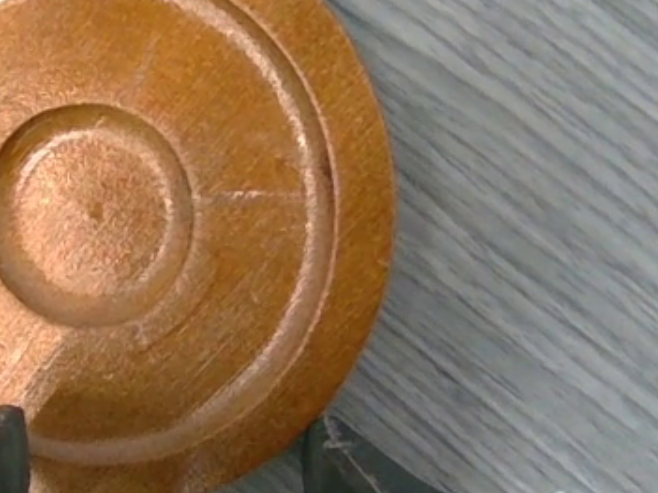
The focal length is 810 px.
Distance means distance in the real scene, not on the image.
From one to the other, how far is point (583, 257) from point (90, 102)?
8.9cm

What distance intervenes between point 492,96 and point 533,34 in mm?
12

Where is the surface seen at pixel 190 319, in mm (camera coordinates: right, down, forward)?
(-25, 13, 142)

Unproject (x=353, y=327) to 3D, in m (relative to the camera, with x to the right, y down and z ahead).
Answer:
(0.004, 0.014, 0.142)

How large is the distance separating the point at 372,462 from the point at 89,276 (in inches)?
2.48

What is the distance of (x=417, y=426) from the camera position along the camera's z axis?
151mm

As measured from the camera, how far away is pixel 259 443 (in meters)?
0.143

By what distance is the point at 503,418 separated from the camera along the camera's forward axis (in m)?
0.150

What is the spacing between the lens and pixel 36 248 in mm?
145

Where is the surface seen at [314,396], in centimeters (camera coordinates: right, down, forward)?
(-0.3, 2.6, 14.3)

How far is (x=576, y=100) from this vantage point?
0.486 ft

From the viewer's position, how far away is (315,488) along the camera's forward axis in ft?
0.445

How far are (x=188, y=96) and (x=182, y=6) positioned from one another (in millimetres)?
15

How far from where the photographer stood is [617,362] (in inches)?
5.87

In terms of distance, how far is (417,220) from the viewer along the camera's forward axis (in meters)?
0.150

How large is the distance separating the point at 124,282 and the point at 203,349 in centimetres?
1.9

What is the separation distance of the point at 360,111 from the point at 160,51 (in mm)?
36

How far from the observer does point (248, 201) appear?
5.60 inches
